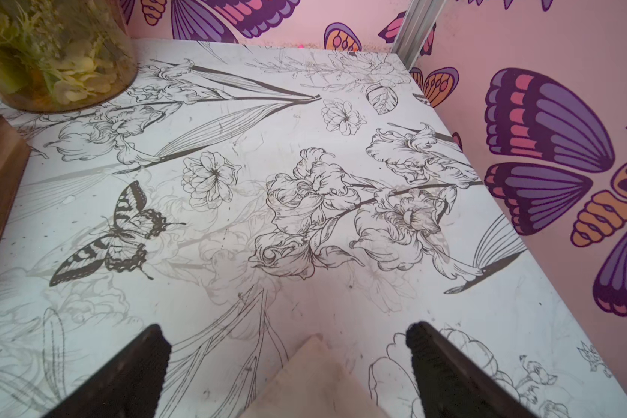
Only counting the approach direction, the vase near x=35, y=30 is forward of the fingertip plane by 17.7 centimetres.
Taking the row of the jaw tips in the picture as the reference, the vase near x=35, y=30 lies above it.
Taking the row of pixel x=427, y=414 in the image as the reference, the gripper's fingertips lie above it.
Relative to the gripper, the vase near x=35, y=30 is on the left.
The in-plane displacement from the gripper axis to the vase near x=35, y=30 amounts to 21.0 centimetres to the left and 10.7 centimetres up.
